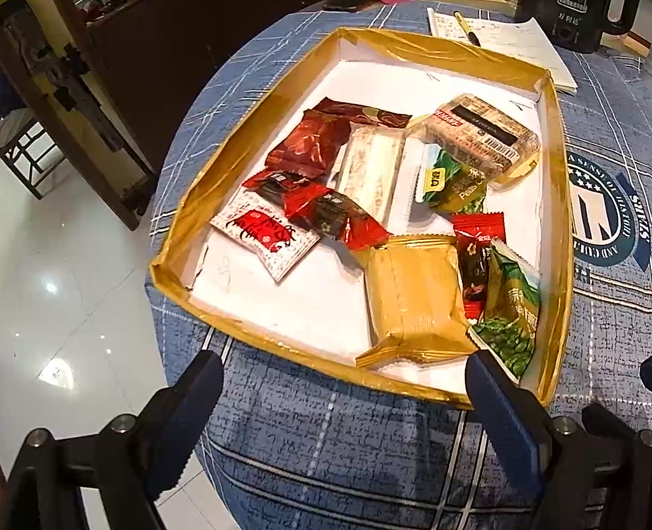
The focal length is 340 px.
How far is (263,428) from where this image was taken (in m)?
0.169

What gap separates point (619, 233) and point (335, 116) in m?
0.243

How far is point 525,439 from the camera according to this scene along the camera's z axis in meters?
0.064

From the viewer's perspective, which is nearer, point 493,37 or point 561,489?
point 561,489

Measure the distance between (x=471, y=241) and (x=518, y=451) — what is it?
0.450 feet

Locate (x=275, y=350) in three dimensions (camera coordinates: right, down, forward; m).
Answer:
(-0.023, 0.038, 0.148)

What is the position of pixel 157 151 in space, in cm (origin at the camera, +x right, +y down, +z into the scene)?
(-66.2, -43.9, 115.6)

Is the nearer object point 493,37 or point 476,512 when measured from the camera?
point 476,512

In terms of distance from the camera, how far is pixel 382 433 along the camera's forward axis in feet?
0.526

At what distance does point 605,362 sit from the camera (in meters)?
0.153

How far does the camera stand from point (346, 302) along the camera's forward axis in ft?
0.642

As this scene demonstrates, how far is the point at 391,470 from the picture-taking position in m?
0.150

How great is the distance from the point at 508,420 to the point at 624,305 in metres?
0.183

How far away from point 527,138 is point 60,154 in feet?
8.383

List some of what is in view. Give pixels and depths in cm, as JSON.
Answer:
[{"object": "green pea packet", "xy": [509, 320], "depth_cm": 14.7}, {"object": "yellow-rimmed tray", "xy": [559, 209], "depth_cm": 17.5}, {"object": "gold pouch", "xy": [415, 300], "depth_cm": 15.7}, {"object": "barcoded cracker pack", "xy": [484, 135], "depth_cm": 22.4}, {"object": "notepad", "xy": [507, 41], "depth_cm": 33.1}]

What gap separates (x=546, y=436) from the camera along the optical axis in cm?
6.2

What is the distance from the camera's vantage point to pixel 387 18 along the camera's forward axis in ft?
1.291

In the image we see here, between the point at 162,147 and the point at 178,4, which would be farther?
the point at 162,147
